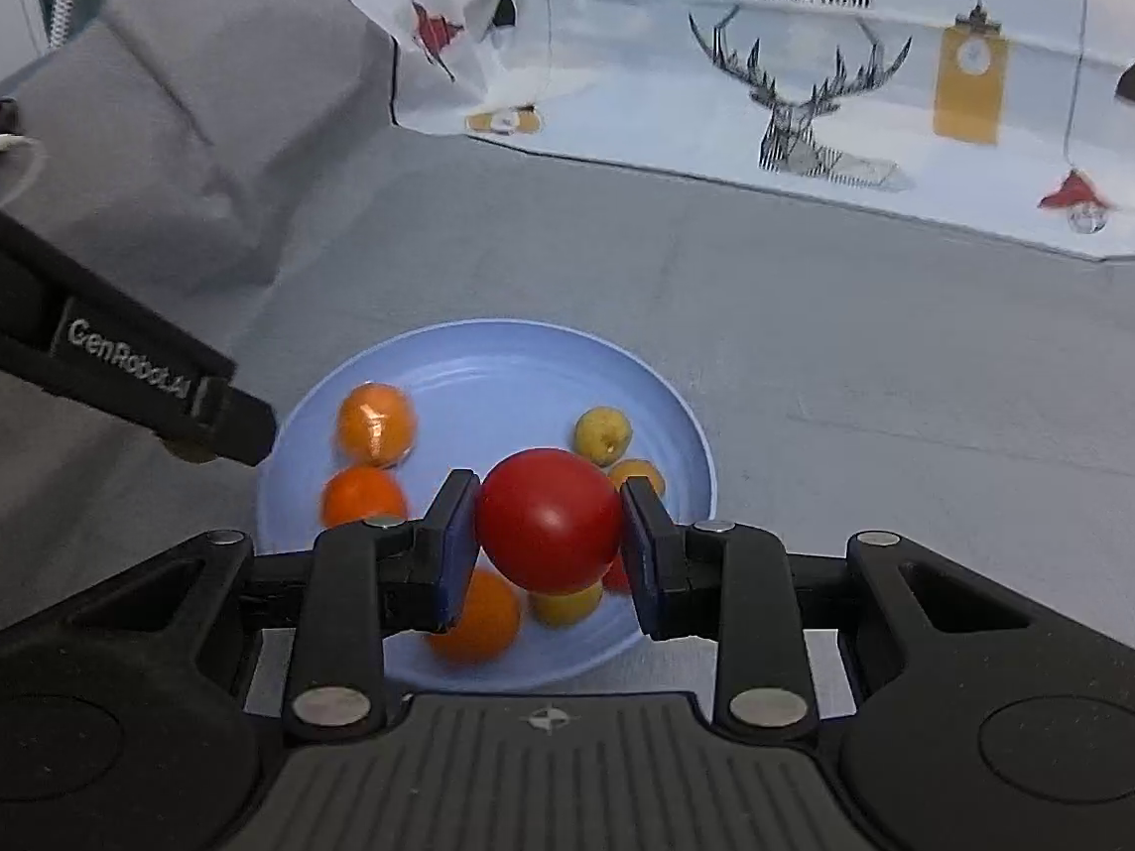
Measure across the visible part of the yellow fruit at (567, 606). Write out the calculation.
Actual size ≈ 2.7 cm
Endpoints: (532, 613), (601, 600)
Apparent size = sqrt((601 - 532)^2 + (613 - 600)^2) = 70 px
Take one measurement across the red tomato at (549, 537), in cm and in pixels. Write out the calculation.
Actual size ≈ 2.6 cm
Endpoints: (549, 448), (549, 593)
Apparent size = 593 - 448 = 145 px
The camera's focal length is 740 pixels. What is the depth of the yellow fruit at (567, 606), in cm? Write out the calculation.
Depth = focal length * actual size / apparent size = 740 * 2.7 / 70 = 28.5 cm
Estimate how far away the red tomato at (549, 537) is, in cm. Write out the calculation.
Depth = focal length * actual size / apparent size = 740 * 2.6 / 145 = 13.3 cm
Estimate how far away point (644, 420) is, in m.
0.341
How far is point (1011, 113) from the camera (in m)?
0.526
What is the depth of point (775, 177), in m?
0.527
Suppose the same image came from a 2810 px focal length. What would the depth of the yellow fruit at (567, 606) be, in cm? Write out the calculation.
Depth = focal length * actual size / apparent size = 2810 * 2.7 / 70 = 108.4 cm
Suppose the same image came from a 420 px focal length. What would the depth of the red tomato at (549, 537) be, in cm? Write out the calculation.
Depth = focal length * actual size / apparent size = 420 * 2.6 / 145 = 7.5 cm
